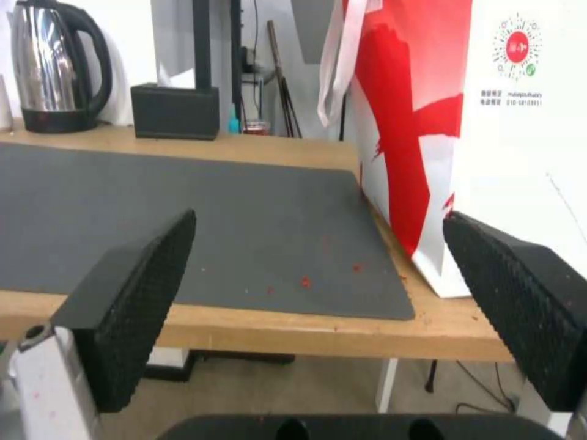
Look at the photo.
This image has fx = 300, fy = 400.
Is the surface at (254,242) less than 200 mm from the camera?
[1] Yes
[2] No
2
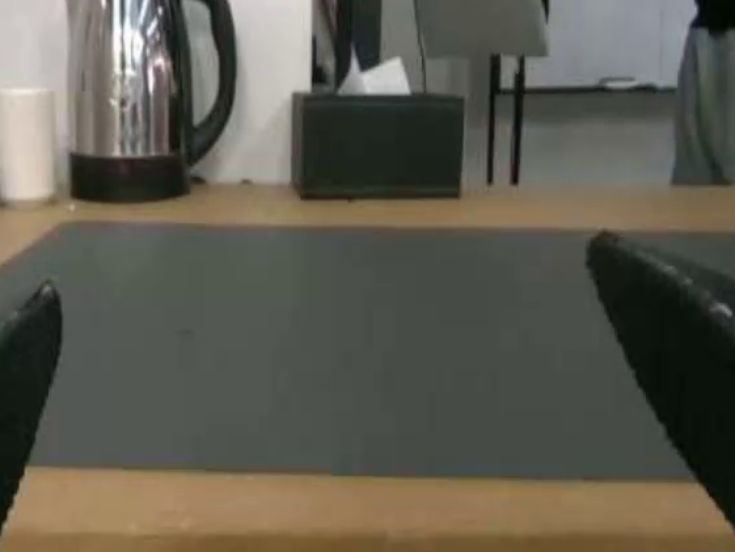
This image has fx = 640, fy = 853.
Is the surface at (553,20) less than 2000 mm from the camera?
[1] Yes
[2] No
2
